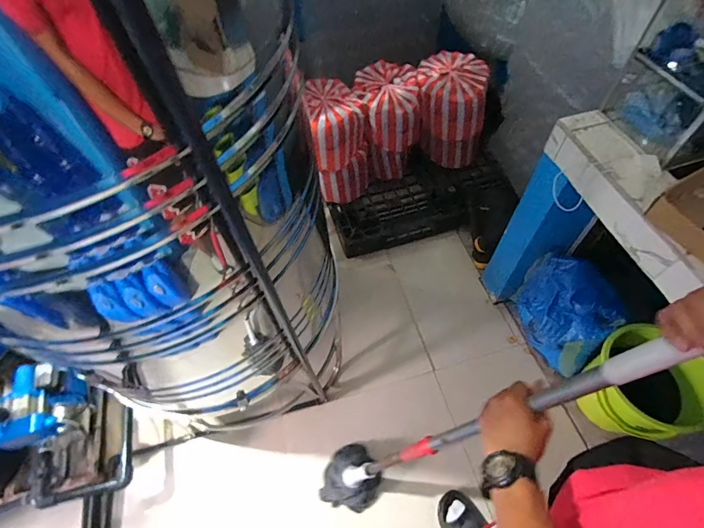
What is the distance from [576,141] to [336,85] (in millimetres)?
970

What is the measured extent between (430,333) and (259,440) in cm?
78.7

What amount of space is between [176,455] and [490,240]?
4.960 feet

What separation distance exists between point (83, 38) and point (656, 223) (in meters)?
1.033

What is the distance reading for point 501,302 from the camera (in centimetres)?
154.5

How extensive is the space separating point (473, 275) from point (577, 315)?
1.829 ft

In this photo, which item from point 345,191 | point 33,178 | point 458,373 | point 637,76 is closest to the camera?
point 33,178

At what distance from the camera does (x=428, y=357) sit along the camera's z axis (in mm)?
1494

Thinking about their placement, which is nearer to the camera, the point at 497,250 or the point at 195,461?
the point at 195,461

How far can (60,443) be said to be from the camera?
1171 millimetres

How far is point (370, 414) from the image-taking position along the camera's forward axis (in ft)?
4.713

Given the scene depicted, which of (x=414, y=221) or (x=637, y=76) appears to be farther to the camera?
(x=414, y=221)

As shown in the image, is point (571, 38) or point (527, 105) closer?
point (571, 38)

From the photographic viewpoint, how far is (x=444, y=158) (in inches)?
71.04

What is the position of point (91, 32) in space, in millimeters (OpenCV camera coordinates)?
(-305, -272, 452)

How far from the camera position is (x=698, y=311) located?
33.3 centimetres

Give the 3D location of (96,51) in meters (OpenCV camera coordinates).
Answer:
(-0.310, -0.258, 0.467)

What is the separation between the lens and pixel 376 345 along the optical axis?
158.1 centimetres

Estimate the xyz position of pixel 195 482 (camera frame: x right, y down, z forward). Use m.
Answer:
(-0.540, 0.752, 1.328)

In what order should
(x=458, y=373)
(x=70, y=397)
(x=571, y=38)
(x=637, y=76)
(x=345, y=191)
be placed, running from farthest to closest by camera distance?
(x=345, y=191)
(x=458, y=373)
(x=70, y=397)
(x=571, y=38)
(x=637, y=76)

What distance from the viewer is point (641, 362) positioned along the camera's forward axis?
0.395 m

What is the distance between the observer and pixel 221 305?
765 millimetres

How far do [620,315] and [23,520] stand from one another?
81.88 inches
